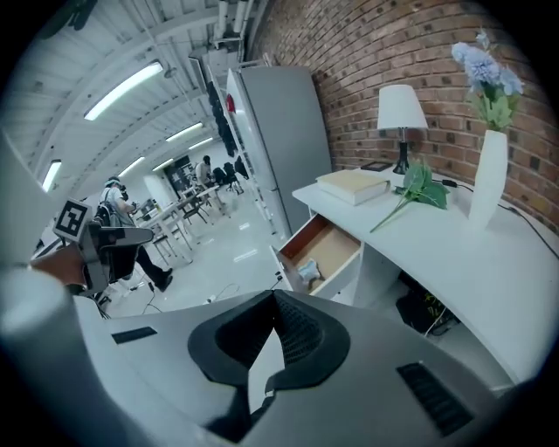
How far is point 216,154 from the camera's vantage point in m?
3.931

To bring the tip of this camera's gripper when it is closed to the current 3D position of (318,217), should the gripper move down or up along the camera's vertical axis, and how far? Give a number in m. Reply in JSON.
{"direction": "up", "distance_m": 0.082}

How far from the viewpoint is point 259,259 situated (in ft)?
4.450

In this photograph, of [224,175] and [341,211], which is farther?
[224,175]

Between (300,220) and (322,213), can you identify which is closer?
(322,213)

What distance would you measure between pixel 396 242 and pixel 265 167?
80.3cm

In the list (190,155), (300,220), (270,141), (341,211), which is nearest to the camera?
(341,211)

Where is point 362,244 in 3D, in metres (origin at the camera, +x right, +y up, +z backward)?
(0.247, -0.061, -0.343)

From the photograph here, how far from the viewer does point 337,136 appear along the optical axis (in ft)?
2.786

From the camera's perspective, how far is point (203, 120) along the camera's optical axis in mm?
3264

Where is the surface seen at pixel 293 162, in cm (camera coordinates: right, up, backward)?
(10.6, 42.8, -87.2)

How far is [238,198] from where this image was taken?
140.87 inches

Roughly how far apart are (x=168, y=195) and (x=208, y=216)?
241.9 cm

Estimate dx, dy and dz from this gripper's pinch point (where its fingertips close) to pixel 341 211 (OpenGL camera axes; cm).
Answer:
(18.6, 8.8, -24.6)

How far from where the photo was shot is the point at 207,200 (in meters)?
3.058

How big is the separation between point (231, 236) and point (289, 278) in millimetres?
1663

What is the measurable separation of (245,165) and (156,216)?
1288 millimetres

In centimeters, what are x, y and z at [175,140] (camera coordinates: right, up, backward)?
(-331.3, 270.5, -324.7)

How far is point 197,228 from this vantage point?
2.632 metres

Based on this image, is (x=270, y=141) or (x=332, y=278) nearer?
(x=332, y=278)

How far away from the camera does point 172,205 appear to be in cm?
161.0

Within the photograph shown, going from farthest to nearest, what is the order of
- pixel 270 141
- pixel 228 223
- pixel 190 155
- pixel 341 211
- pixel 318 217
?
pixel 190 155, pixel 228 223, pixel 270 141, pixel 318 217, pixel 341 211

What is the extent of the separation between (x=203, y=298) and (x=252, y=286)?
1.705 ft

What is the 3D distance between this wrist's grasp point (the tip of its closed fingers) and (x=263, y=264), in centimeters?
123.2

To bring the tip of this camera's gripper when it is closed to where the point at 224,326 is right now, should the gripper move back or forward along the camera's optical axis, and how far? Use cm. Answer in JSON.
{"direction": "back", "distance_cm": 5.2}

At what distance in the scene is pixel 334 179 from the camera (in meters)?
0.449

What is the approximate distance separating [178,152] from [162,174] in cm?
94.6
